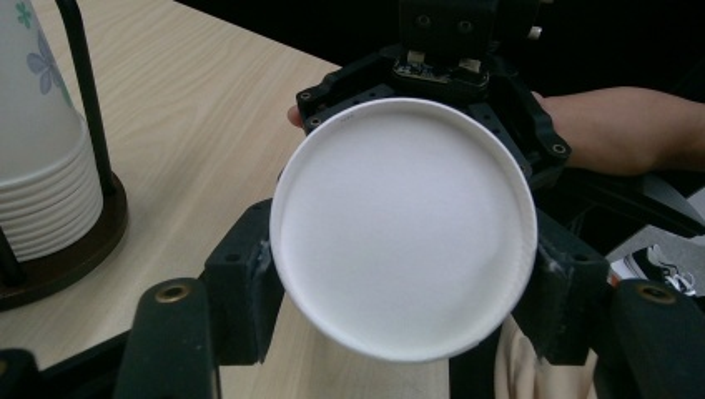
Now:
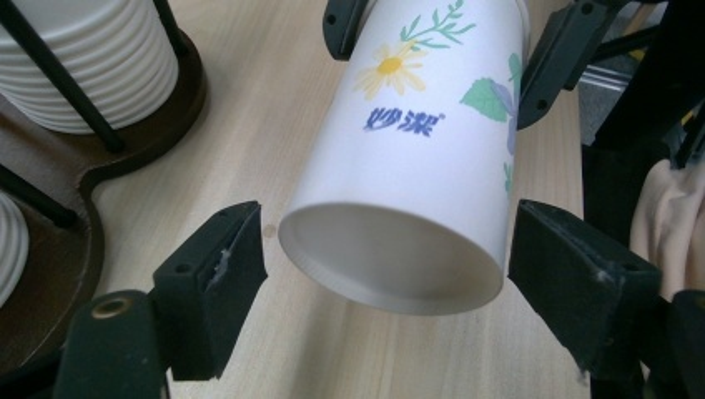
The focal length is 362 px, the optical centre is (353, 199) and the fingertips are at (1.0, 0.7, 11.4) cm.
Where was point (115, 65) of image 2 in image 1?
[43, 208]
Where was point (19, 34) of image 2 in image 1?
out of view
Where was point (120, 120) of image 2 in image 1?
[30, 253]
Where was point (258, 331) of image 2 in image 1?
out of view
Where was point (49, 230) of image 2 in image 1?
out of view
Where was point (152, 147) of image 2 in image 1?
[55, 280]
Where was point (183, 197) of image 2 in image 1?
[79, 332]
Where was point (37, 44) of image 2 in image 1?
out of view
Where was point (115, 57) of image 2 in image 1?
[45, 202]
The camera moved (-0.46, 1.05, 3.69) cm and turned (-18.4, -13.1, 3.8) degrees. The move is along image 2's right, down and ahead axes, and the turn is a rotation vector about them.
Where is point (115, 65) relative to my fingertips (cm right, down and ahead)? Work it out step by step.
In image 1: (43, 208)
Lens distortion: small
Corrected for the turn = (43, 208) rotated by (18.4, 13.1, -3.8) degrees = (155, 112)
Disparity in y = 112 - 65 = 47 px
Pixels from centre = 112 - 199 = -87 px
Depth = (focal length * move down - pixels from centre * move ahead) / disparity = (362 * 1.05 - (-87) * 3.69) / 47 = (380.1 - (-321.03)) / 47 = 701.13 / 47 = 14.9 cm
Right of the camera = (x - centre x) * depth / focal length = (115 - 353) * 14.9 / 362 = -9.8 cm
Down from the camera = (y - centre y) * depth / focal length = (65 - 199) * 14.9 / 362 = -5.5 cm
Offset = (right, down, depth) - fingertips = (-9.8, -5.5, 14.9) - (1.0, 0.7, 11.4) = (-10.8, -6.2, 3.5) cm
Between the fingers? no
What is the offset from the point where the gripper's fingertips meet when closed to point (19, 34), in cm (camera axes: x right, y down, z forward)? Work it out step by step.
In image 1: out of view, so can't triangulate
Estimated depth ≈ 10.8 cm
Right of the camera = (x - centre x) * depth / focal length = (19 - 353) * 10.8 / 362 = -10.0 cm
Down from the camera = (y - centre y) * depth / focal length = (34 - 199) * 10.8 / 362 = -4.9 cm
Offset = (right, down, depth) - fingertips = (-10.0, -4.9, 10.8) - (1.0, 0.7, 11.4) = (-11.0, -5.6, -0.6) cm
Between the fingers? no
